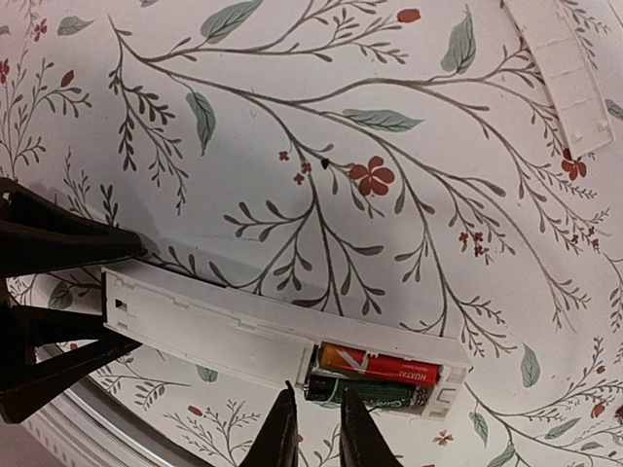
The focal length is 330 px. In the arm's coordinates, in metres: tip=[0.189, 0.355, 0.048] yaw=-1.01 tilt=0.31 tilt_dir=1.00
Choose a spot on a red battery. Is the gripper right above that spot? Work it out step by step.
Red battery: pixel (338, 359)
Where the gripper would land: (323, 371)
Gap right in the picture ≈ 0.005 m
Gap up in the picture ≈ 0.006 m
Picture right, in the arm's axes = (cos(yaw), sin(yaw)) = (cos(-1.01), sin(-1.01)) = (0.532, -0.847)
Picture up, in the arm's axes = (-sin(yaw), cos(yaw)) = (0.847, 0.532)
Move = gap right · picture right + gap up · picture up = 0.005 · (0.532, -0.847) + 0.006 · (0.847, 0.532) = (0.008, -0.001) m
Goal = tip + move = (0.189, 0.355) + (0.008, -0.001) = (0.197, 0.354) m
Length of the move = √(0.008² + (-0.001)²) = 0.008 m
Lined up (within 0.02 m)? 0.008 < 0.02, so yes
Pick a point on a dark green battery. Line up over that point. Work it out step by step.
Dark green battery: pixel (380, 394)
Where the gripper would land: (323, 371)
Gap right in the picture ≈ 0.021 m
Gap up in the picture ≈ -0.008 m
Picture right, in the arm's axes = (cos(yaw), sin(yaw)) = (cos(-1.01), sin(-1.01)) = (0.532, -0.847)
Picture up, in the arm's axes = (-sin(yaw), cos(yaw)) = (0.847, 0.532)
Move = gap right · picture right + gap up · picture up = 0.021 · (0.532, -0.847) + (-0.008) · (0.847, 0.532) = (0.004, -0.022) m
Goal = tip + move = (0.189, 0.355) + (0.004, -0.022) = (0.193, 0.333) m
Length of the move = √(0.004² + (-0.022)²) = 0.022 m
Already lined up (within 0.02 m)? 0.022 ≥ 0.02, so no
